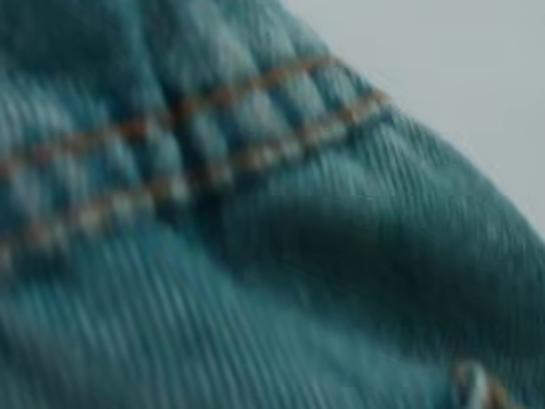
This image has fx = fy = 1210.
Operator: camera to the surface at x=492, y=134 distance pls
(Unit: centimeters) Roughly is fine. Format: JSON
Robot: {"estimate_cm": 74}
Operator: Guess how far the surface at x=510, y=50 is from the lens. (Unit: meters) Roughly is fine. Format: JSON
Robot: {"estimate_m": 0.73}
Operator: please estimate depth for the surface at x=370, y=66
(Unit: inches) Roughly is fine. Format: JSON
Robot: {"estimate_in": 30}
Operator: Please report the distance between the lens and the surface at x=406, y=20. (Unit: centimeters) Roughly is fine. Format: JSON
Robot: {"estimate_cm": 75}
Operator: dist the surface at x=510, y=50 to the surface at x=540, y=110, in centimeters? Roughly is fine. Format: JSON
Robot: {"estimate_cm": 4}
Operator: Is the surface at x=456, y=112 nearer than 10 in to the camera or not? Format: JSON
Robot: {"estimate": false}
